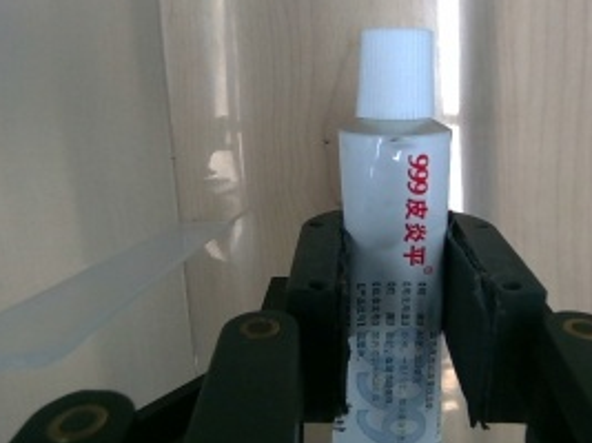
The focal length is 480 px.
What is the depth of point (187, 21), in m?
0.134
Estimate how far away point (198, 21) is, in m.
0.134
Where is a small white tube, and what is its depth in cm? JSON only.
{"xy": [395, 140], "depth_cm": 8.7}
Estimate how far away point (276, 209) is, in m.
0.146
